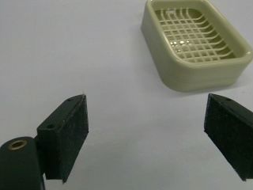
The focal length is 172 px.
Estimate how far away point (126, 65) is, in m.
0.186
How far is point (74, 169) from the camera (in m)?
0.124
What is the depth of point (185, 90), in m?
0.168
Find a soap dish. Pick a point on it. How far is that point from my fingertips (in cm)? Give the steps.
Where the fingertips would meet: pixel (143, 106), depth ≈ 11.4 cm
Soap dish: pixel (193, 44), depth ≈ 18.8 cm
Forward = object depth - fingertip depth = 18.8 - 11.4 = 7.4 cm
Right of the fingertips ≈ 6.2 cm
Down from the fingertips ≈ -6.4 cm
Total distance = √(forward² + right² + down²) = √(7.4² + 6.2² + (-6.4)²) = 11.6 cm
